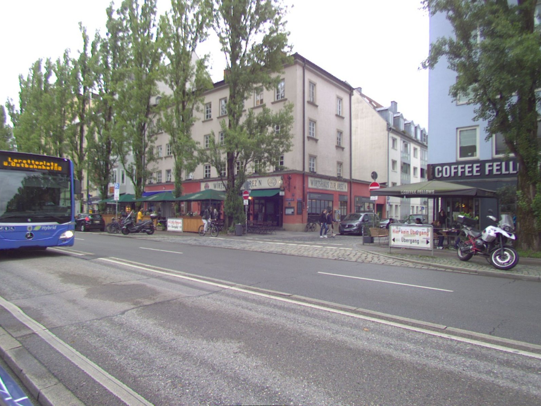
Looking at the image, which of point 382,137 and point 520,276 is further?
point 382,137

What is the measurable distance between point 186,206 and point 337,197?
16.1 meters

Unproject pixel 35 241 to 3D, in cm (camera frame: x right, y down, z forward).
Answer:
(-682, 108, 959)

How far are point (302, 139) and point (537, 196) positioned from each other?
57.1 feet

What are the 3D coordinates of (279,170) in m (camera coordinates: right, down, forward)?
(0.77, -2.61, 28.08)

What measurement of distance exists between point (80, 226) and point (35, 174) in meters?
18.4

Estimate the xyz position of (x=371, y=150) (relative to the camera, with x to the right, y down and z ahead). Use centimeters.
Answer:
(1250, -640, 4227)

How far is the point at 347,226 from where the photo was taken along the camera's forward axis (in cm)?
2686

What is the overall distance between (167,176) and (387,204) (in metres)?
26.2

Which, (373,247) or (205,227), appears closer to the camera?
(373,247)

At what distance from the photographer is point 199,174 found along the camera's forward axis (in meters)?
34.7

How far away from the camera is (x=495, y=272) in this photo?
341 inches

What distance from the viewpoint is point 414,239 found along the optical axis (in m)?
11.6

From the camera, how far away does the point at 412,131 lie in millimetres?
49576

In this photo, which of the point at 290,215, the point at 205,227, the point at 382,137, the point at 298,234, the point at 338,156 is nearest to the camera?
the point at 205,227

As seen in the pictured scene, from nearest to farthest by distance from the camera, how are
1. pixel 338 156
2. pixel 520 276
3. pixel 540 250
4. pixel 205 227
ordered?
pixel 520 276 → pixel 540 250 → pixel 205 227 → pixel 338 156

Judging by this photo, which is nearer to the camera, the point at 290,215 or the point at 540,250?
the point at 540,250

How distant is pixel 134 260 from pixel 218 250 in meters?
4.25

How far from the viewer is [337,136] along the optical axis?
32.5 meters

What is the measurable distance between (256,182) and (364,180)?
61.1 feet

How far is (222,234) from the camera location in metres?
22.5

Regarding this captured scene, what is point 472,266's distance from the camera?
929cm

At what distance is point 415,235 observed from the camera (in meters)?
11.6
